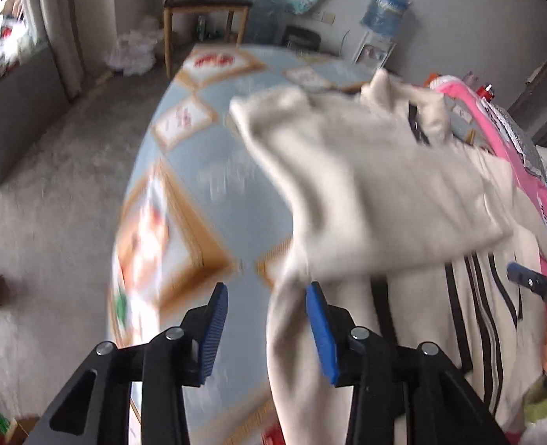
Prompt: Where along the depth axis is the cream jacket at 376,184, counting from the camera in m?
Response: about 0.216 m

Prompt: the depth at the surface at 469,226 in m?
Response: about 0.230 m

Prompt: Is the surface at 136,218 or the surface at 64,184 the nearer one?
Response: the surface at 136,218

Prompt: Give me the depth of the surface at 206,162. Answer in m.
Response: about 0.204 m

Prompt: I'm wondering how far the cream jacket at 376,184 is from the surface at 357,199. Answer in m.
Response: about 0.047 m

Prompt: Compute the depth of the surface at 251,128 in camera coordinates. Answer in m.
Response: about 0.215 m

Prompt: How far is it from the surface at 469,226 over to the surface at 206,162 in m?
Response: about 0.315 m

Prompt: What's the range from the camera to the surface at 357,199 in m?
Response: about 0.187 m

